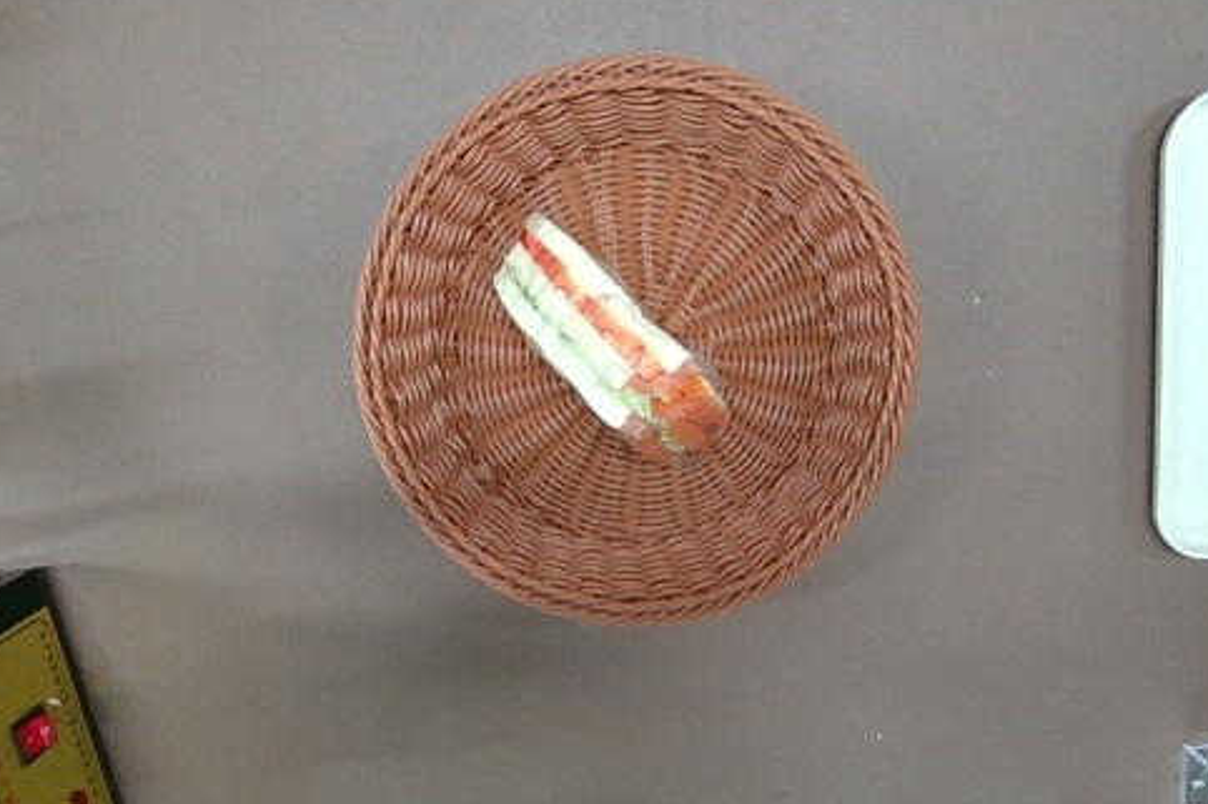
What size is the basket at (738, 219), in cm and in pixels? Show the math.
Actual size ≈ 28.9 cm
Opposite edges: (636, 58), (636, 619)
Apparent size = 619 − 58 = 561 px
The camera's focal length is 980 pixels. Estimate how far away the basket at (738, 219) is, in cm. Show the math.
Distance from the camera = focal length × actual size ÷ apparent size = 980 × 28.9 ÷ 561 = 50.5 cm
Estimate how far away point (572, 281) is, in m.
0.481
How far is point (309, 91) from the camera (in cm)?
52.7
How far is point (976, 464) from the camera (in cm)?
57.8
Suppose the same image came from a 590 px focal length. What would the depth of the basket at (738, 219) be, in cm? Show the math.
Distance from the camera = focal length × actual size ÷ apparent size = 590 × 28.9 ÷ 561 = 30.4 cm
